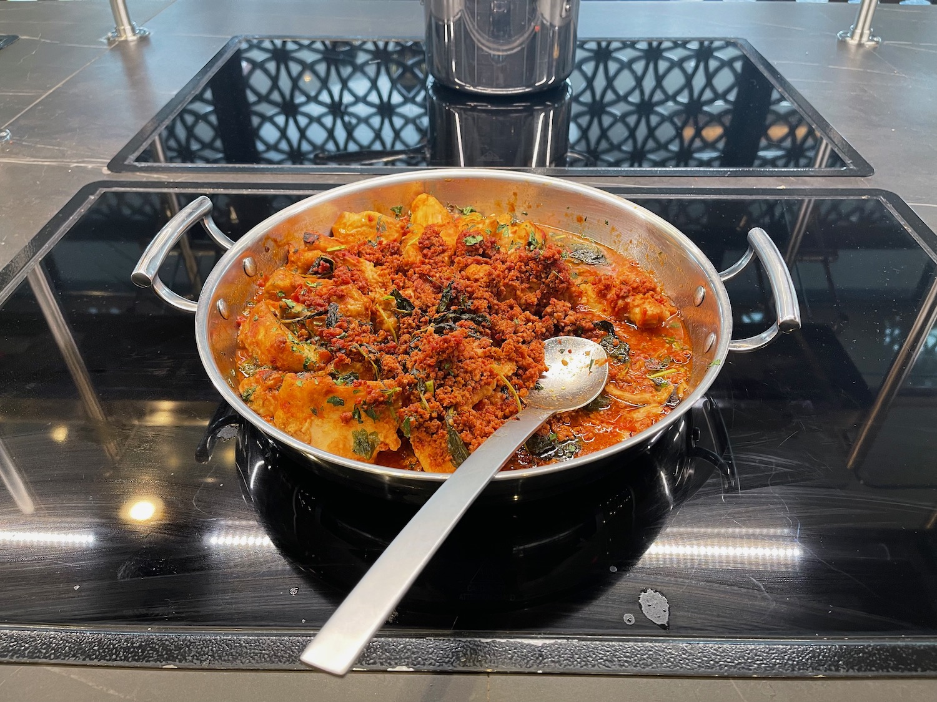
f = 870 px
**Question:** In this photo, does the metal serving spoon lie less than 0.3 meters from the point the shot was taken from?
**Answer:** no

**Question:** Judging from the image, how far is the black glass cooktop at pixel (492,133) from the metal serving spoon at pixel (451,502)? Give it in metres. Roughly is fine.
**Answer:** 0.50

**Question:** distance from camera to the black glass cooktop at pixel (492,133)? Give it in metres. Roughly is fine.
**Answer:** 0.82

**Question:** Which has the lower depth value, the spot at pixel (280,42) or the spot at pixel (900,316)?
**Answer:** spot at pixel (900,316)

**Question:** Looking at this photo, what's the depth of the spot at pixel (923,180)? Give it in metres. Roughly is fine.
**Answer:** 0.76

**Question:** Range to the spot at pixel (914,130)? Give it in metres. Roughly is fine.
**Answer:** 0.84

**Question:** Please compute the straight-line distance between the spot at pixel (914,130) and the spot at pixel (923,180). Give it in metres. Roughly is fine.
**Answer:** 0.10

